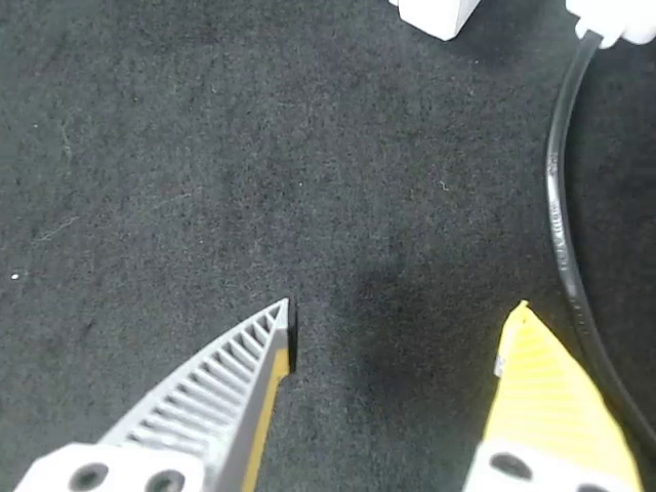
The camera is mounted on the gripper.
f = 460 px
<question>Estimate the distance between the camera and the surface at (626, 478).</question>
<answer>7.2cm</answer>
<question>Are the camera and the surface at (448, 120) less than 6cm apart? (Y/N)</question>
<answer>N</answer>
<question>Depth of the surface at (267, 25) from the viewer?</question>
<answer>16.8cm</answer>
